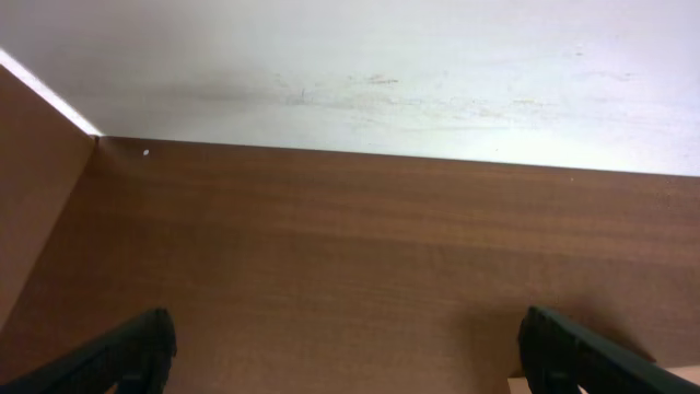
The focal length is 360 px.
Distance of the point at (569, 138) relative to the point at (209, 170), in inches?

The distance is about 22.6 inches.

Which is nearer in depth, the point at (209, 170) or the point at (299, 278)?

The point at (299, 278) sits closer.

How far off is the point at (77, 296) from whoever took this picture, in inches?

Its depth is about 20.9 inches.

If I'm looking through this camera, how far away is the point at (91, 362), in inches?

That's 2.6 inches.

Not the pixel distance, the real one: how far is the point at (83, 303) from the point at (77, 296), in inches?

I get 0.7 inches.

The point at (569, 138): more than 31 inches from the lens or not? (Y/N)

N.

